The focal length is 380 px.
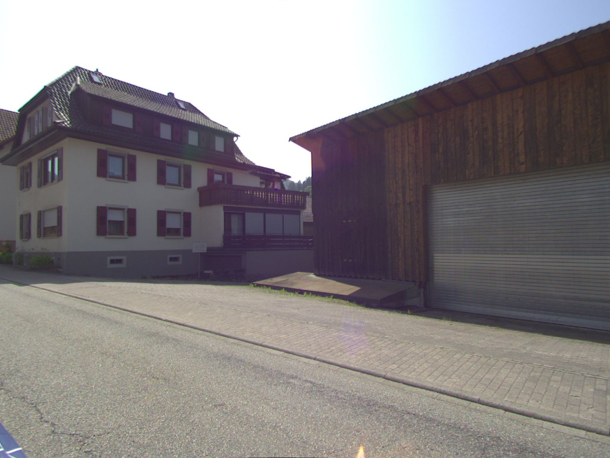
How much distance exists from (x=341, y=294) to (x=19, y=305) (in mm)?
9429

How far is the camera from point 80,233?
61.1 ft

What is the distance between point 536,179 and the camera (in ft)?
37.6

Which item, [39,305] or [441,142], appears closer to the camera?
[39,305]

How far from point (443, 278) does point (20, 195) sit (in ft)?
82.8

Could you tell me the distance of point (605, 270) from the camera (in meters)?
10.2

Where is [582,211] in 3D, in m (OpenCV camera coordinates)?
(7.42, -0.47, 10.60)

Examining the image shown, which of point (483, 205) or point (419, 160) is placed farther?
point (419, 160)

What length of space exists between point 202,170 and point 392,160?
1416 centimetres

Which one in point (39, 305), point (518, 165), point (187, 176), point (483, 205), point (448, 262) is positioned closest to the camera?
point (39, 305)

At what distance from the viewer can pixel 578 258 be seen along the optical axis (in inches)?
419

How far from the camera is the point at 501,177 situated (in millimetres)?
12182

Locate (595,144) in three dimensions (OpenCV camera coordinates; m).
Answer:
(7.39, -2.09, 10.10)

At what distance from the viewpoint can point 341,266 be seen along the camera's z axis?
16772mm

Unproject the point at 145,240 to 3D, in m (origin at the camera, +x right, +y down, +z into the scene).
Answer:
(-9.16, 0.65, 21.32)

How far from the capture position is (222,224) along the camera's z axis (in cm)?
2328

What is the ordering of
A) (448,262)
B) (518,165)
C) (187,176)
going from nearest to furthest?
(518,165), (448,262), (187,176)

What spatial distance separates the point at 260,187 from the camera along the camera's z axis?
28.9 metres

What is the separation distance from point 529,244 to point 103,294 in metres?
12.3

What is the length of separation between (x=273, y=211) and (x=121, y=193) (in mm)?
9671

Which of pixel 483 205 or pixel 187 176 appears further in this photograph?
pixel 187 176

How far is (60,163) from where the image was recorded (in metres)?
18.8

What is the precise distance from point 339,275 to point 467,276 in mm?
5552
